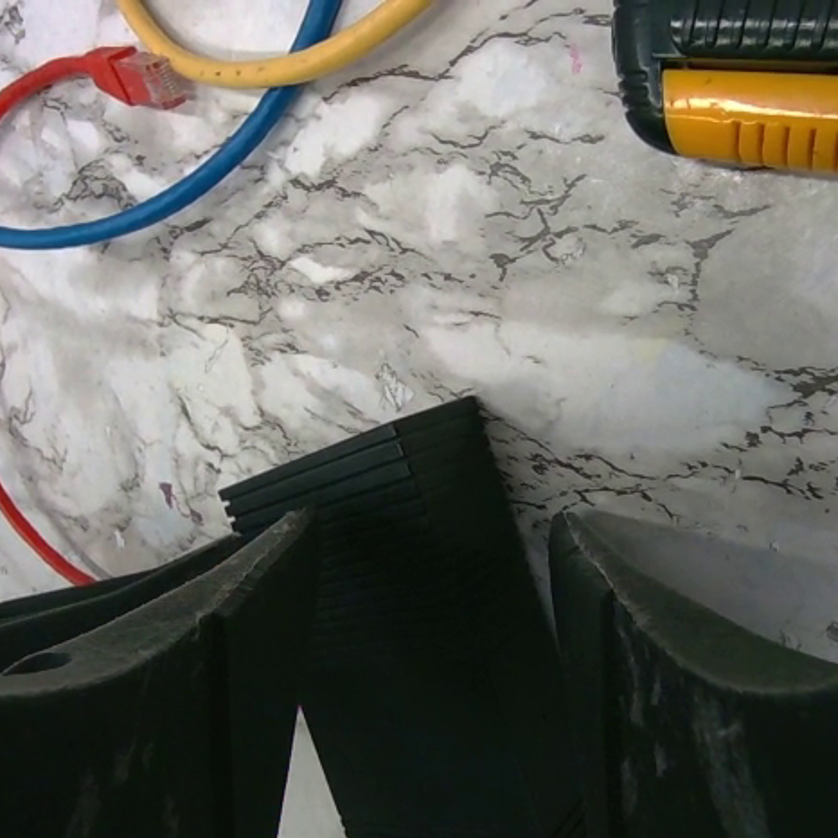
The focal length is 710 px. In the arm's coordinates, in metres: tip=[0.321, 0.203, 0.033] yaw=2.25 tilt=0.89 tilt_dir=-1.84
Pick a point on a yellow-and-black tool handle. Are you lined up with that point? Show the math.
Yellow-and-black tool handle: pixel (700, 99)
Going straight down, the gripper lands at: (433, 529)
Error right in the picture ≈ 0.054 m
Error up in the picture ≈ 0.076 m
Picture right, in the arm's axes = (cos(yaw), sin(yaw)) = (cos(2.25), sin(2.25)) = (-0.628, 0.778)
Picture up, in the arm's axes = (-sin(yaw), cos(yaw)) = (-0.778, -0.628)
Move = error right * picture right + error up * picture up = 0.054 * (-0.628, 0.778) + 0.076 * (-0.778, -0.628) = (-0.093, -0.006) m
New position = tip + move = (0.321, 0.203) + (-0.093, -0.006) = (0.228, 0.197) m
Distance to move = sqrt((-0.093)^2 + (-0.006)^2) = 0.093 m
Lined up (within 0.02 m)? 0.093 >= 0.02, so no
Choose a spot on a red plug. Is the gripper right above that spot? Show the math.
Red plug: pixel (133, 76)
Going straight down, the gripper lands at: (433, 529)
Error right in the picture ≈ -0.098 m
Error up in the picture ≈ 0.109 m
Picture right, in the arm's axes = (cos(yaw), sin(yaw)) = (cos(2.25), sin(2.25)) = (-0.628, 0.778)
Picture up, in the arm's axes = (-sin(yaw), cos(yaw)) = (-0.778, -0.628)
Move = error right * picture right + error up * picture up = -0.098 * (-0.628, 0.778) + 0.109 * (-0.778, -0.628) = (-0.023, -0.145) m
New position = tip + move = (0.321, 0.203) + (-0.023, -0.145) = (0.298, 0.058) m
Distance to move = sqrt((-0.023)^2 + (-0.145)^2) = 0.147 m
Lined up (within 0.02 m)? 0.147 >= 0.02, so no
